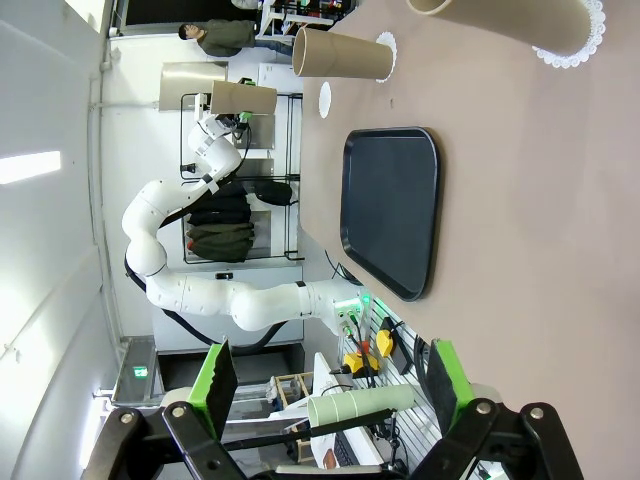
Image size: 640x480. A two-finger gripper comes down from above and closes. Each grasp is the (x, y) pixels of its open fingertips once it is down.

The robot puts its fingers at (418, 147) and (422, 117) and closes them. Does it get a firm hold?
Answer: Yes

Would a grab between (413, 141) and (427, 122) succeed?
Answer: No

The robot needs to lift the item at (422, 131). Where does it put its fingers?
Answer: [[426, 219], [445, 227]]

